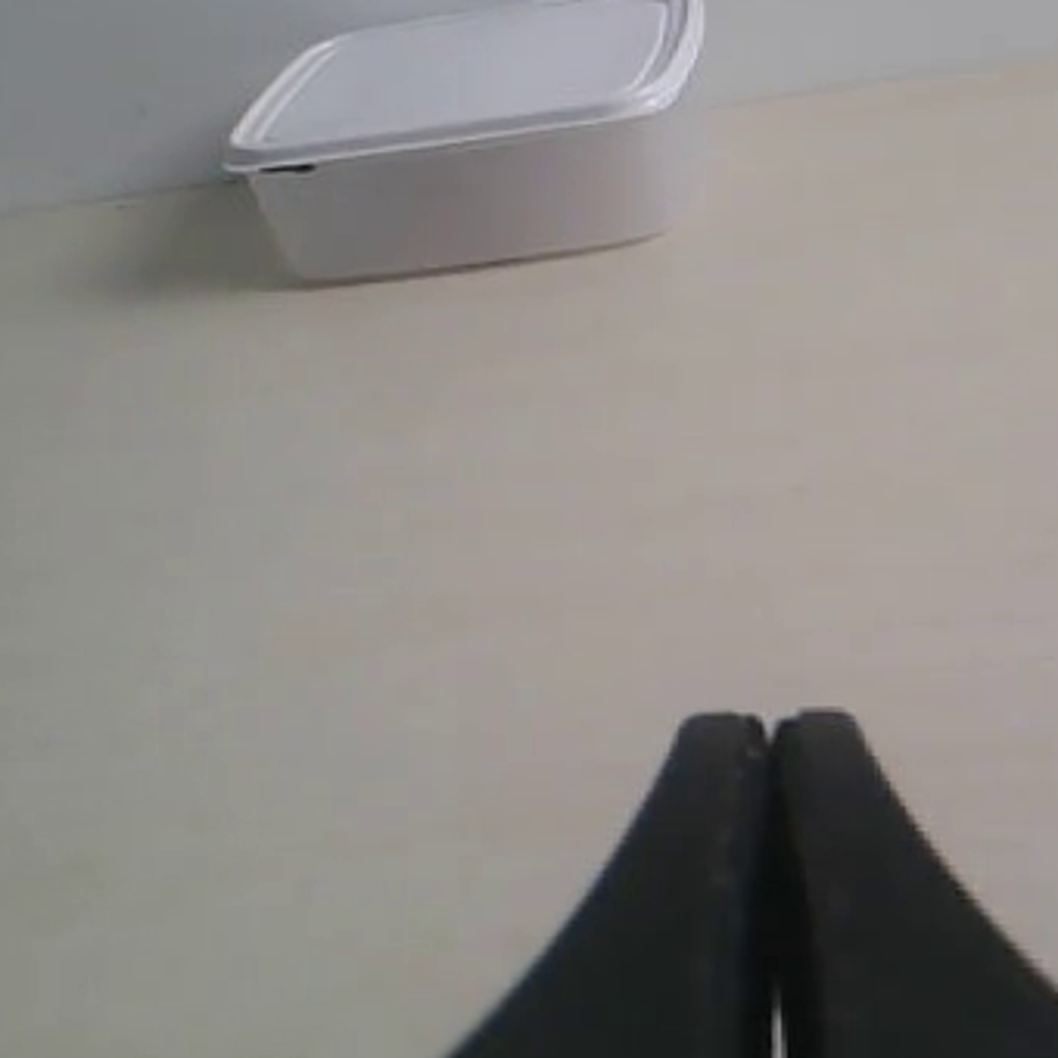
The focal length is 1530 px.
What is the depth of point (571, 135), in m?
0.578
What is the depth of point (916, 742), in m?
0.362
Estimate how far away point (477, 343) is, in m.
0.565
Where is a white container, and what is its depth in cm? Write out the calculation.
Position in the image: (511, 132)
Endpoints: (236, 172), (667, 110)
Span in the image = √((667 - 236)² + (172 - 110)²) = 435 px
Real span ≈ 17.4 cm
Distance from the camera = focal length · real span / span in the image = 1530 · 17.4 / 435 = 61.2 cm
